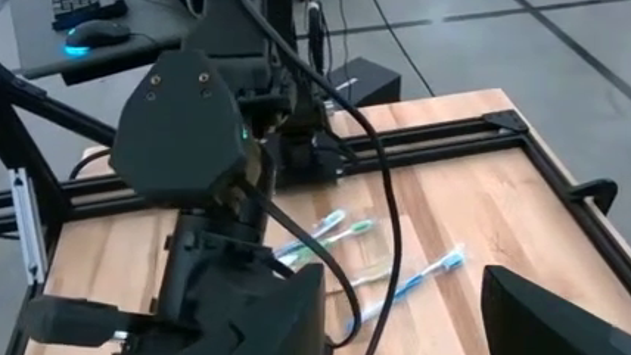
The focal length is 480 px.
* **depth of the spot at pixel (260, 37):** 32.8 cm
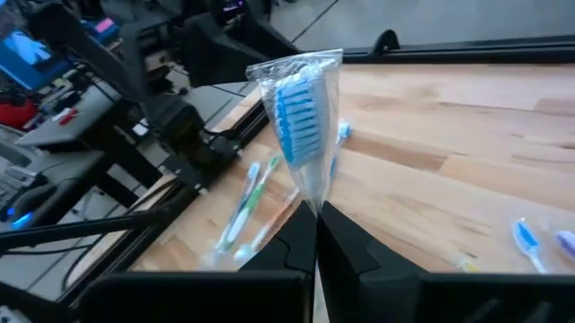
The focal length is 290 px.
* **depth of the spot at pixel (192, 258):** 45.9 cm
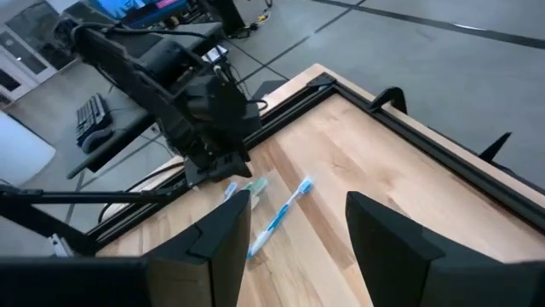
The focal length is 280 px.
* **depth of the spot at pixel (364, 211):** 8.6 cm
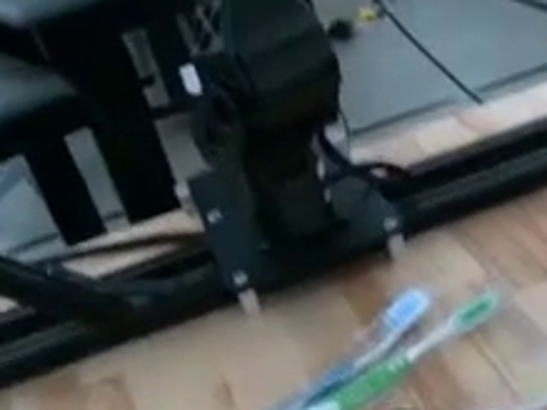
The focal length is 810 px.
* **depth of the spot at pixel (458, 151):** 62.7 cm
